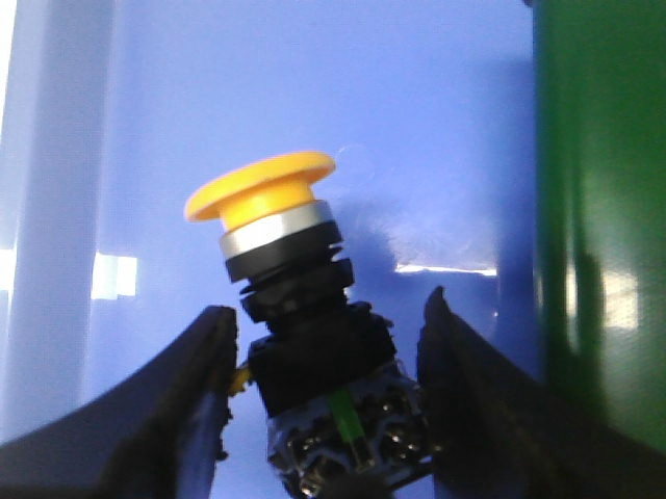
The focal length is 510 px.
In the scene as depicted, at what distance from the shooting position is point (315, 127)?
194 millimetres

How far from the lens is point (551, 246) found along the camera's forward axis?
0.111 metres

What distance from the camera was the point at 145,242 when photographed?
8.09 inches

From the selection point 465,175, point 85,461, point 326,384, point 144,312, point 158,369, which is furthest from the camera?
point 144,312

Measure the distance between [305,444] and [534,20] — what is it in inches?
4.25

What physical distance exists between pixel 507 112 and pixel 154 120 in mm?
138

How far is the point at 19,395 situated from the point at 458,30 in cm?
20.7

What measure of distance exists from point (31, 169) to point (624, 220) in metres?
0.195

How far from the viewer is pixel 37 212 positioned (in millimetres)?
195

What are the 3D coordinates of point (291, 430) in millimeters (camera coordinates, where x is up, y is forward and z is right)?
(-42, 106, -9)

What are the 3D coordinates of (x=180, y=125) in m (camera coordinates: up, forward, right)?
(0.041, 0.208, -0.062)

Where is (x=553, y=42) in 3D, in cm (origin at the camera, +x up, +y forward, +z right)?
(4.1, 11.4, 4.8)

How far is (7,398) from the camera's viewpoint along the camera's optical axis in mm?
183

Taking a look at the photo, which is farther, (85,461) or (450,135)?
(450,135)

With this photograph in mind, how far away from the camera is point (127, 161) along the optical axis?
21.2 centimetres

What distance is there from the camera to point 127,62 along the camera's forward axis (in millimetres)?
218

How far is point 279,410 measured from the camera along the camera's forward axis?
10.9 centimetres

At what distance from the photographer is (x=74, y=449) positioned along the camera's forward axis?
64mm

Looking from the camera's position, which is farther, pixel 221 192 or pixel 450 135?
pixel 450 135

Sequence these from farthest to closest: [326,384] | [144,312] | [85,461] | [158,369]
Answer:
1. [144,312]
2. [326,384]
3. [158,369]
4. [85,461]

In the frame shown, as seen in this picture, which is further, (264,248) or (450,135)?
(450,135)

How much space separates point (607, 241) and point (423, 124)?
0.092 meters

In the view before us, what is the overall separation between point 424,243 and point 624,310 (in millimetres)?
81
